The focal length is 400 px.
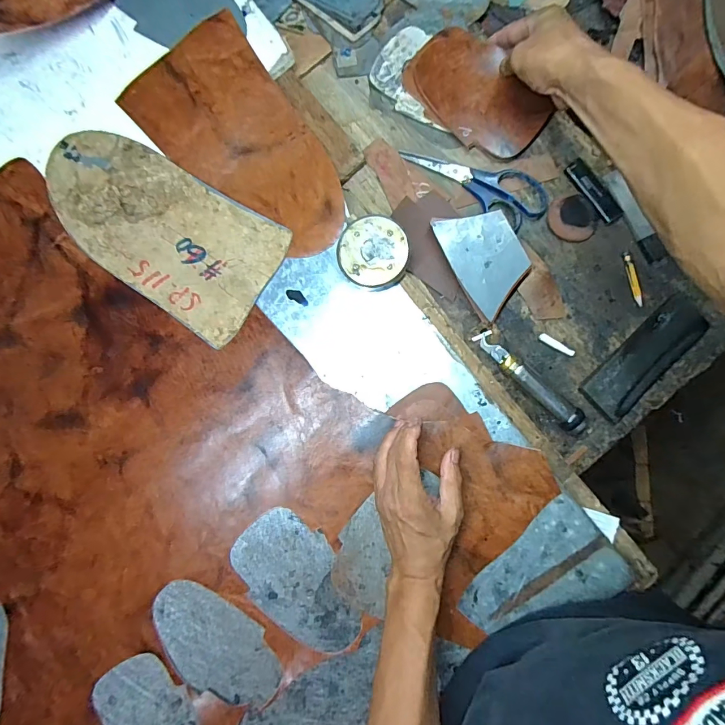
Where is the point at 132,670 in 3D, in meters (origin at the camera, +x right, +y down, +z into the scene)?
(-0.255, 0.343, 0.446)

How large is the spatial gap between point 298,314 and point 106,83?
1.130 feet

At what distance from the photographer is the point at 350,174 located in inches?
18.71

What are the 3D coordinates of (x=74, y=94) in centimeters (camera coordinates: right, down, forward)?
(-32.9, -30.7, 46.0)

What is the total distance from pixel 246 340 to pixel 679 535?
1.542 m

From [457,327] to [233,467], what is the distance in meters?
0.301

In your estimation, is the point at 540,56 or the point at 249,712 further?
the point at 249,712

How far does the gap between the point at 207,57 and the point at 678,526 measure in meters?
1.705

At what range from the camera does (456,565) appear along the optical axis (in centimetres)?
42.2

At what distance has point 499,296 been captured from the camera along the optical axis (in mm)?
442

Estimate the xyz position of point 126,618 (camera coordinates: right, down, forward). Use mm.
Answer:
(-262, 285, 446)

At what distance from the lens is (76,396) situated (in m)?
0.456

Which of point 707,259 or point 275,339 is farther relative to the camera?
point 275,339

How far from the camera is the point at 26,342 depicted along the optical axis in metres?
0.466

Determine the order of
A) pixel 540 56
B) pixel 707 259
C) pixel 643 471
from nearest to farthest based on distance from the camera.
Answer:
pixel 707 259, pixel 540 56, pixel 643 471

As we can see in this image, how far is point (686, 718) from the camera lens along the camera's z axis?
7.29 inches

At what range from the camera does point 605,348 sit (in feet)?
1.484

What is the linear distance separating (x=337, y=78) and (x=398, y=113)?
88 mm

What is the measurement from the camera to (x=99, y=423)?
17.95 inches

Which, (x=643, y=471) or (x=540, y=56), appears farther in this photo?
(x=643, y=471)

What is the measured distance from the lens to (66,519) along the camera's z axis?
455mm

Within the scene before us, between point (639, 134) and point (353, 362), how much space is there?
32.1cm

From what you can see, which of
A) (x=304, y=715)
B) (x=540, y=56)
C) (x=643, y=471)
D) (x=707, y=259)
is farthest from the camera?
(x=643, y=471)
